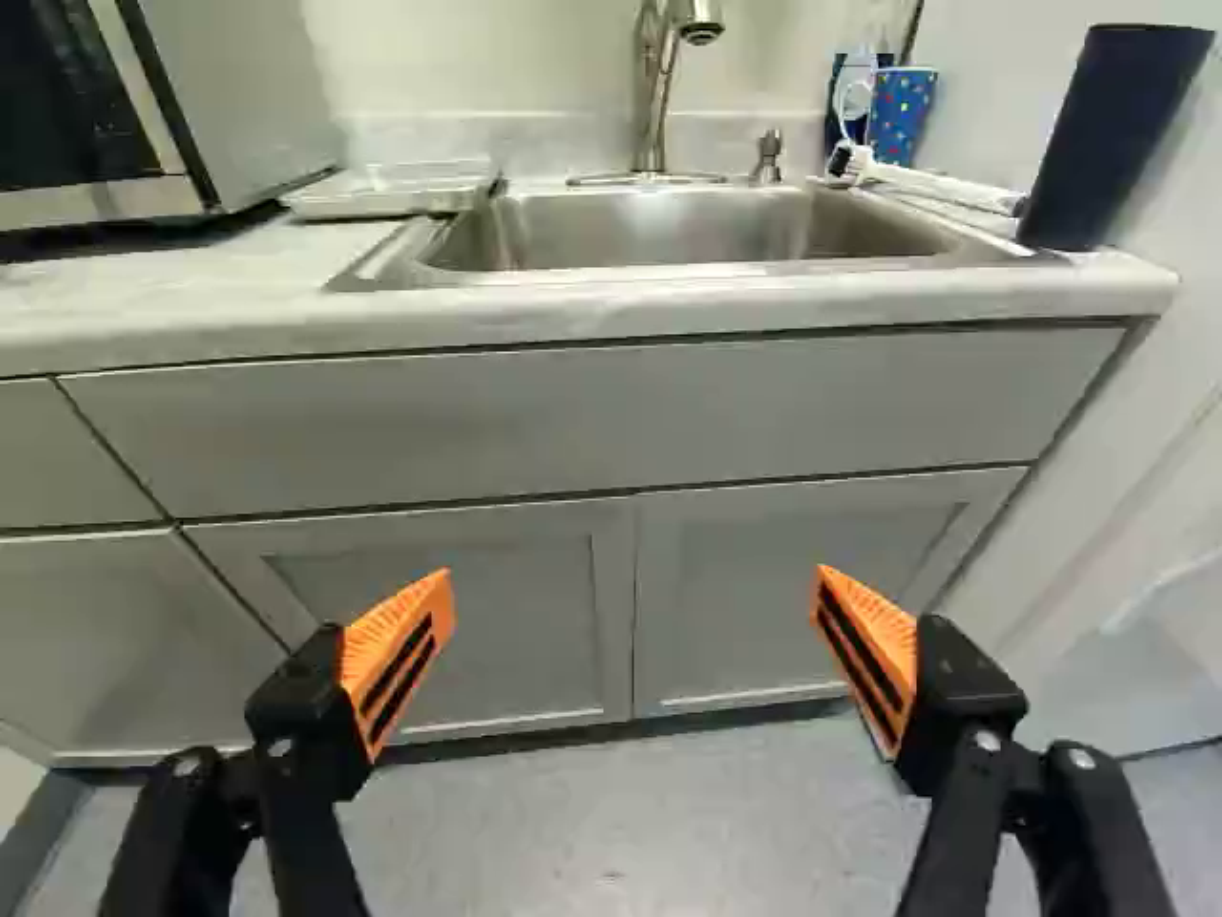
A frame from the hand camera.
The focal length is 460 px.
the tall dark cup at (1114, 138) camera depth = 358 mm
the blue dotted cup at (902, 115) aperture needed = 82 mm
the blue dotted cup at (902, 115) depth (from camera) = 644 mm
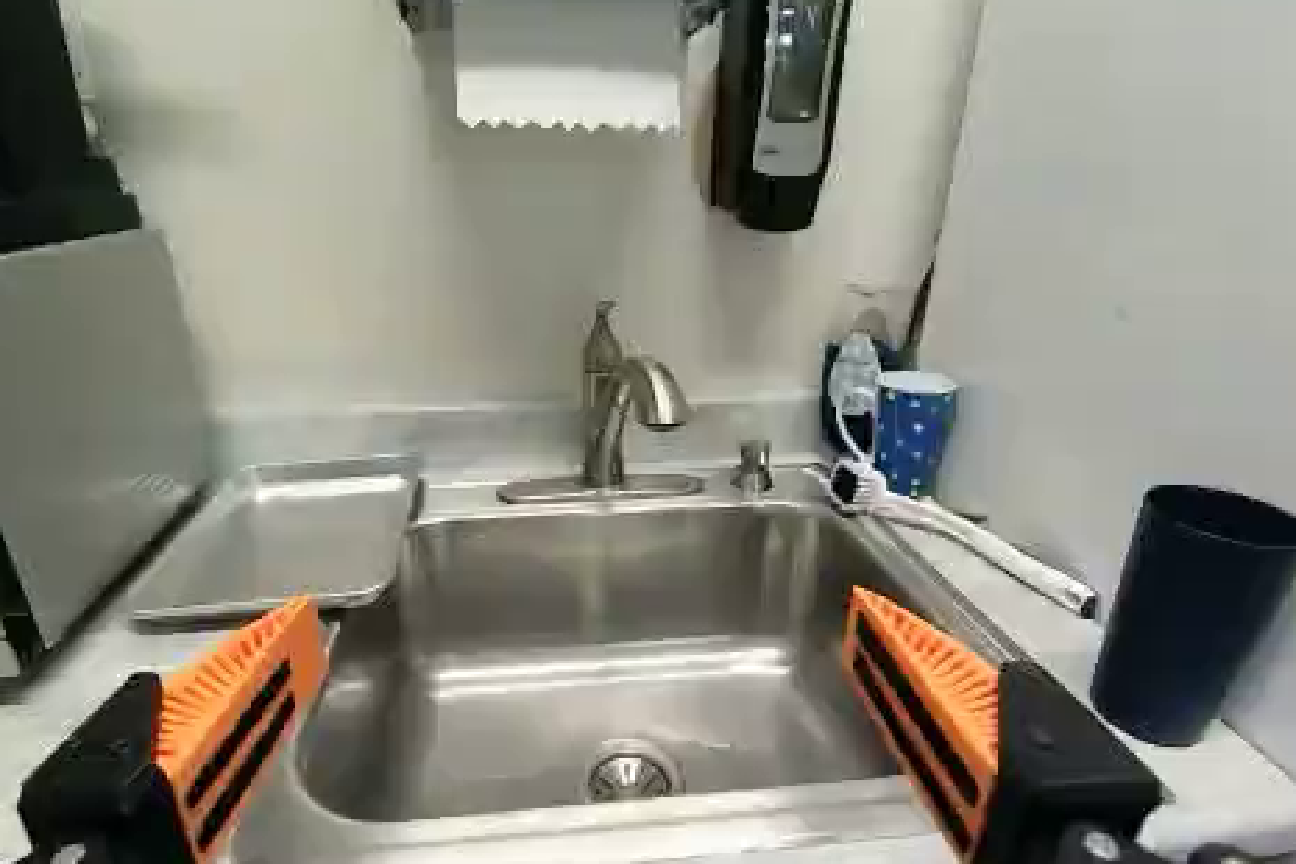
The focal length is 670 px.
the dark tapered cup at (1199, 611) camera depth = 416 mm
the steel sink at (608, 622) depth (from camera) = 830 mm
